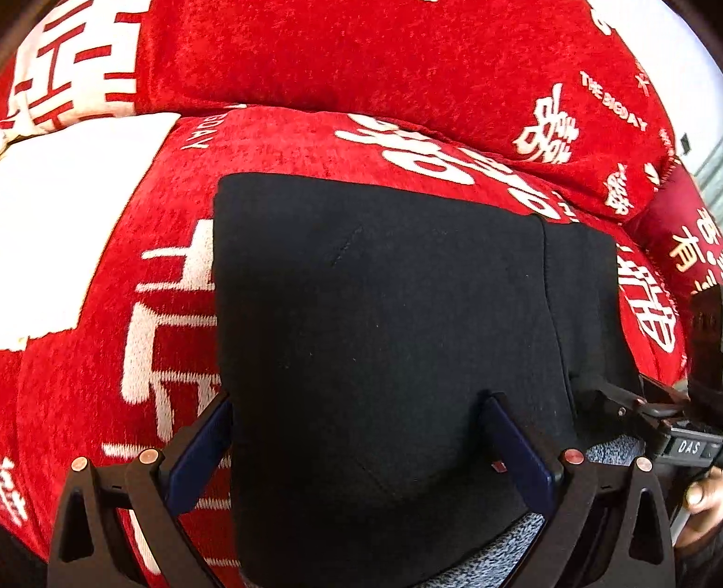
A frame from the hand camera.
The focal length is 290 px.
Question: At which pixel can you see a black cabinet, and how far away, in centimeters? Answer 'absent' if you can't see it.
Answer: absent

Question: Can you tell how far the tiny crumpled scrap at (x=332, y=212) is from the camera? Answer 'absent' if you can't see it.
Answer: absent

Question: Find a red seat cushion and give the pixel. Answer 'absent' if you can't see it.
Answer: (x=288, y=140)

